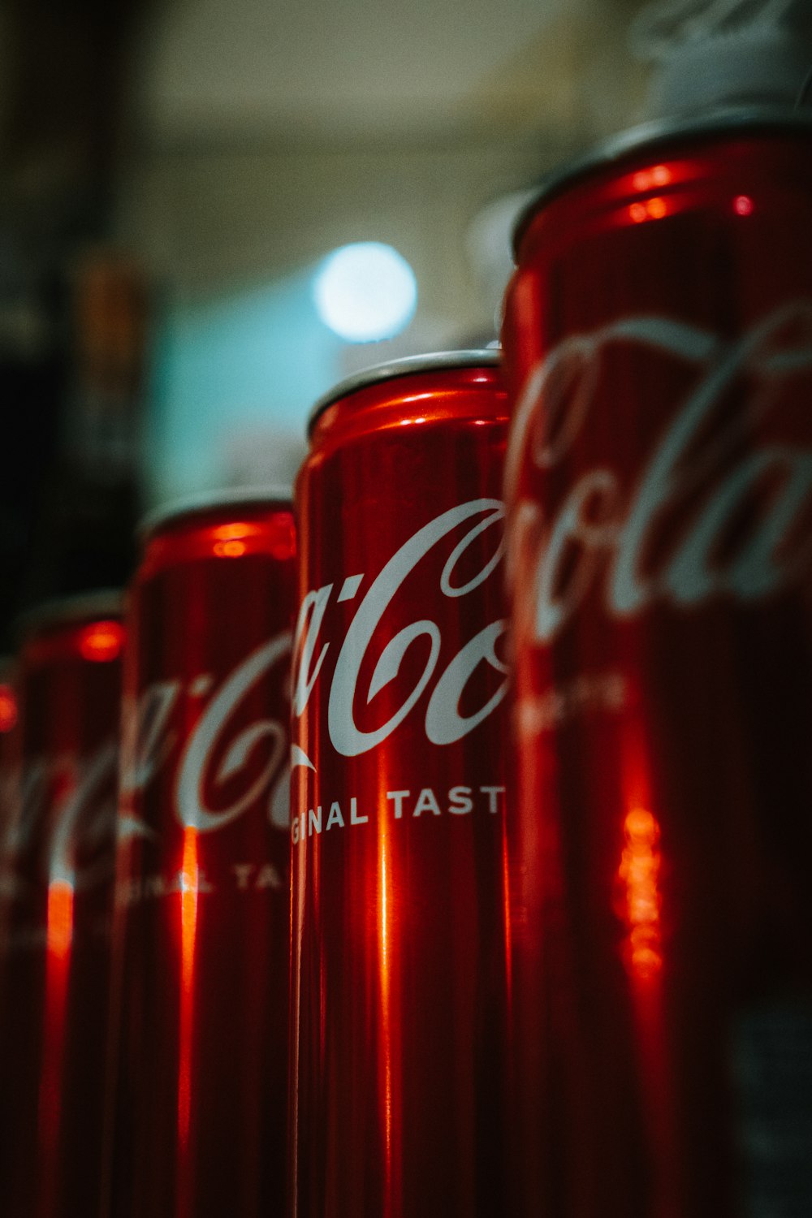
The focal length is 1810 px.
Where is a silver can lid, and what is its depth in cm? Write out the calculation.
Location: (404, 369)
Edge pixels: (309, 413), (497, 347)
Apparent size = sqrt((497 - 309)^2 + (413 - 347)^2) = 199 px
Actual size ≈ 4.9 cm
Distance from the camera = focal length * actual size / apparent size = 1810 * 4.9 / 199 = 44.6 cm
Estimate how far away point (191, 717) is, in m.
0.495
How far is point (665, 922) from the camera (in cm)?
33.9
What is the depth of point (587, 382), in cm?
36.6
